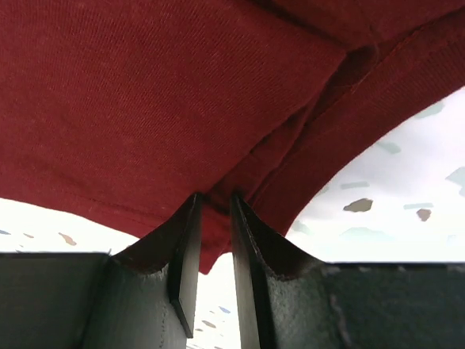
(1) how far to the maroon cloth @ 122,91 from the fingertips
[A] 14.6 centimeters
[B] 6.7 centimeters
Solution: B
